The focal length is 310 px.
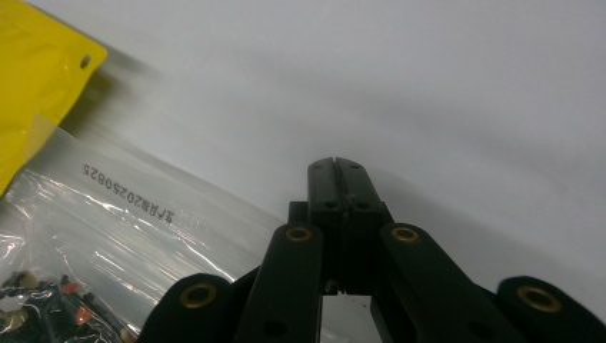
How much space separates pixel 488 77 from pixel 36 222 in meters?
0.20

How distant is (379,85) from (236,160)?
0.245 ft

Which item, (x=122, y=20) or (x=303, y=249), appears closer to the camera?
(x=303, y=249)

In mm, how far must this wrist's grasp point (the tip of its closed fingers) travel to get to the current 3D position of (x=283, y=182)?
26

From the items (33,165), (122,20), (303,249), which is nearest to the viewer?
(303,249)

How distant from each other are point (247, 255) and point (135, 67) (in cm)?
11.4

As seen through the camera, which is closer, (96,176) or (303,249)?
(303,249)

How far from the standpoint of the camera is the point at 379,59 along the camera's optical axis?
150 millimetres

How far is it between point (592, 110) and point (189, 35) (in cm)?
19.3

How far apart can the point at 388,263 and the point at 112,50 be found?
0.17 meters

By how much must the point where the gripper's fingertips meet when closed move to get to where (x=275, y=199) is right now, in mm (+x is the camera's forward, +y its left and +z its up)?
(17, 20, -5)

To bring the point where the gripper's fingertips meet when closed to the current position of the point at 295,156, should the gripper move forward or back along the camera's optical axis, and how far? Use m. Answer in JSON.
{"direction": "forward", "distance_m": 0.023}

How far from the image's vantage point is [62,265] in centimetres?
10.7

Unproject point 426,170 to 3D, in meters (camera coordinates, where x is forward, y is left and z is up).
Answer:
(0.129, -0.052, 0.000)

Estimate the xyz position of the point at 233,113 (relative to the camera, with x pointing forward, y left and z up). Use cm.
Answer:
(14.5, 3.2, 2.7)

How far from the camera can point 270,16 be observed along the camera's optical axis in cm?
16.4

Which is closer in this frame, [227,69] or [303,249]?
[303,249]

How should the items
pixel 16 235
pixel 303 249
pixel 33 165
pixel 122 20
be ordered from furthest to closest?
pixel 122 20 > pixel 33 165 > pixel 16 235 > pixel 303 249

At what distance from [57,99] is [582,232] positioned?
22.1cm

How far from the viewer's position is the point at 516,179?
126 millimetres

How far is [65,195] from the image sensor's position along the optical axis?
0.426 feet

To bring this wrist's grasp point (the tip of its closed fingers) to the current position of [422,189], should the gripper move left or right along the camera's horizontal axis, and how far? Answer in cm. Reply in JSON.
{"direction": "right", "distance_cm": 4.0}

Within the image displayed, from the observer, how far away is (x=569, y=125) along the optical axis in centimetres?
13.2

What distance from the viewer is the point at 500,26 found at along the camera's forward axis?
15.2 centimetres

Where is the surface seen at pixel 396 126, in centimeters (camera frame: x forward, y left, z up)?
(13.7, -4.2, 2.0)

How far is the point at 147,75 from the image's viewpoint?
156mm

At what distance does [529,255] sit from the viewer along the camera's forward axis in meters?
0.12
